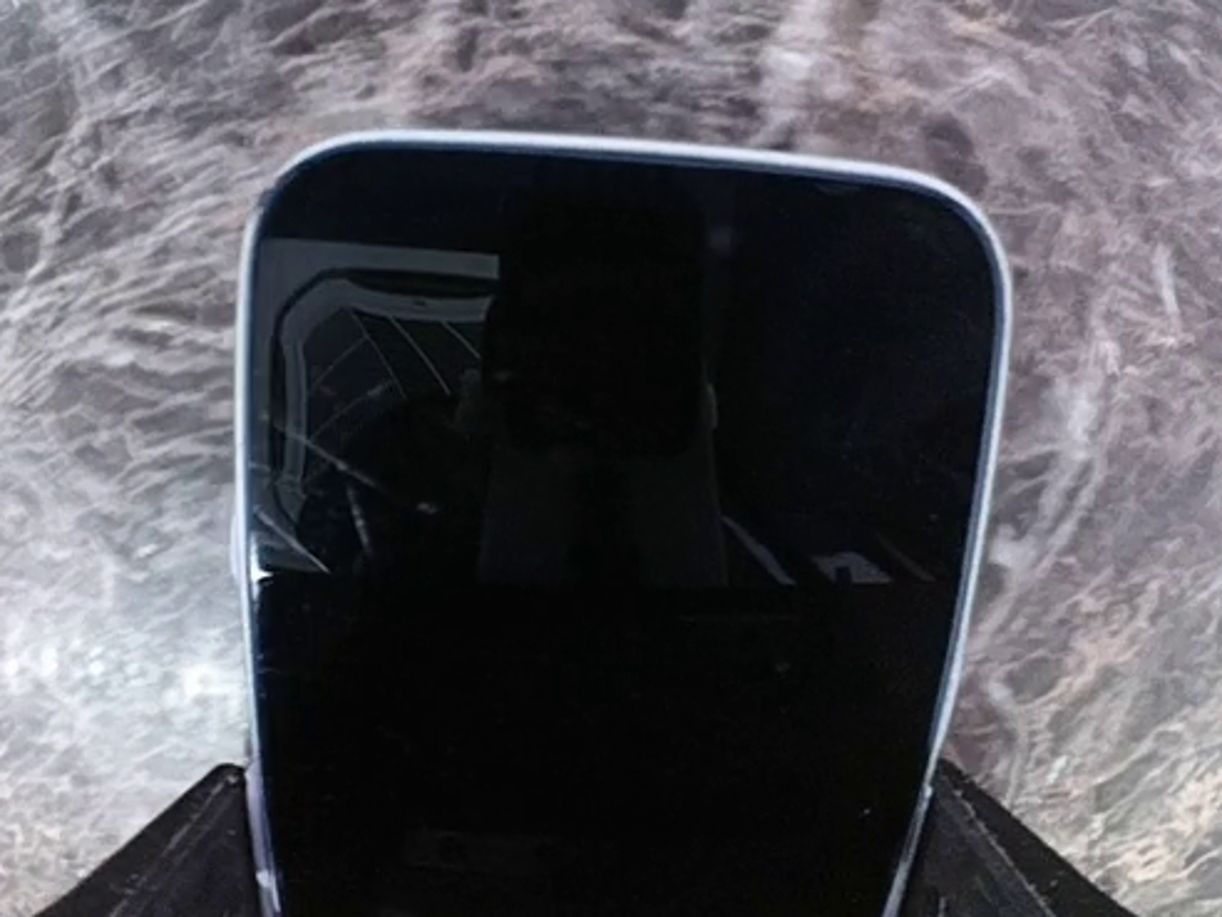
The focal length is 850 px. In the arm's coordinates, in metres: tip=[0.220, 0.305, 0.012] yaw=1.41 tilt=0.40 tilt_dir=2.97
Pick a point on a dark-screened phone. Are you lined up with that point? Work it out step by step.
Dark-screened phone: pixel (614, 587)
Spot straight below the gripper: (581, 820)
Error right in the image ≈ 0.003 m
Error up in the image ≈ 0.031 m
Image right, in the arm's axes = (cos(yaw), sin(yaw)) = (cos(1.41), sin(1.41)) = (0.160, 0.987)
Image up, in the arm's axes = (-sin(yaw), cos(yaw)) = (-0.987, 0.160)
Move = error right · image right + error up · image up = 0.003 · (0.160, 0.987) + 0.031 · (-0.987, 0.160) = (-0.030, 0.008) m
Target = tip + move = (0.220, 0.305) + (-0.030, 0.008) = (0.190, 0.313) m
Distance to move = √((-0.030)² + 0.008²) = 0.031 m
Lined up (within 0.02 m)? 0.031 ≥ 0.02, so no
